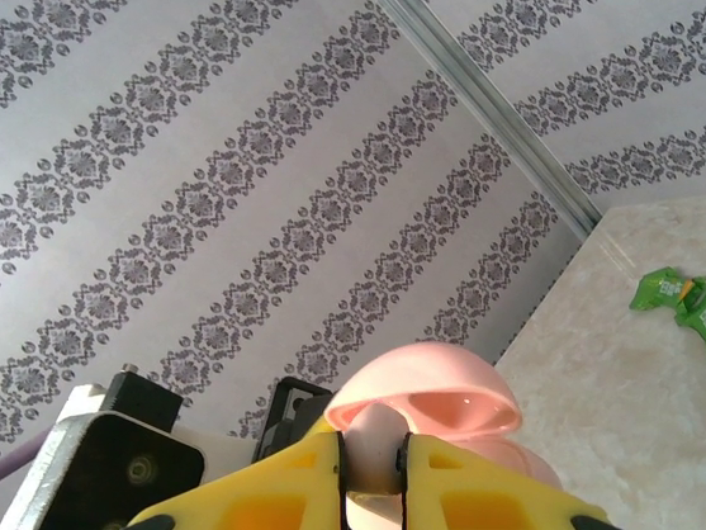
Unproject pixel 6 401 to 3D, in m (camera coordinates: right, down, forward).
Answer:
(-0.416, 0.164, 0.608)

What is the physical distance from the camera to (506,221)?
0.822m

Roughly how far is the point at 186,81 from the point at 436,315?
0.490 m

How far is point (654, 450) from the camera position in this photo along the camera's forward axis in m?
0.455

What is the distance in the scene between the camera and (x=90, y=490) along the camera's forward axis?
0.438 ft

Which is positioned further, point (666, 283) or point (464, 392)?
point (666, 283)

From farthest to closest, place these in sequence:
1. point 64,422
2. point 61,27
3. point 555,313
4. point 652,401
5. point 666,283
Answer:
point 555,313 → point 61,27 → point 666,283 → point 652,401 → point 64,422

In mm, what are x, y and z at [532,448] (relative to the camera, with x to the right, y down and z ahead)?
(213, 216, 574)

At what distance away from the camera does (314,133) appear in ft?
2.372

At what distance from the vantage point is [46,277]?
24.39 inches

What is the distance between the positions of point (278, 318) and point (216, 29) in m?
0.401

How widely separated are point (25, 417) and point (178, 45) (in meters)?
0.506

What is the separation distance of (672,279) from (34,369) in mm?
773

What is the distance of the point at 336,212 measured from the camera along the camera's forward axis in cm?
73.4

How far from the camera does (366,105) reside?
2.449 feet

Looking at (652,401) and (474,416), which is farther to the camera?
(652,401)

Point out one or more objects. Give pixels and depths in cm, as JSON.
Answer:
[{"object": "open lid", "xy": [425, 401], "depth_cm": 10.6}]

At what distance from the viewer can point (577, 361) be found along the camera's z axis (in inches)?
24.31
